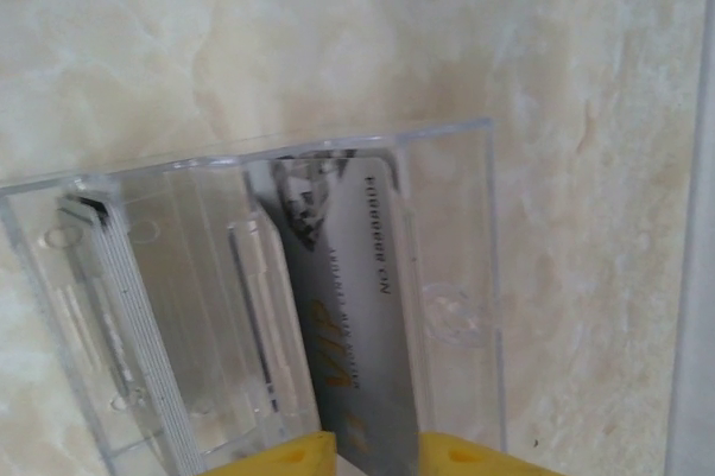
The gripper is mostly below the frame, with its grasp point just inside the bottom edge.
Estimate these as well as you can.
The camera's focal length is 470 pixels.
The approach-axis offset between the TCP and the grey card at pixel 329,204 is 29mm.
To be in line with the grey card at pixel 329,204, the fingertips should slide 10mm to the left.
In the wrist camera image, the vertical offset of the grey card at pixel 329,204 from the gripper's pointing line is 43mm up.
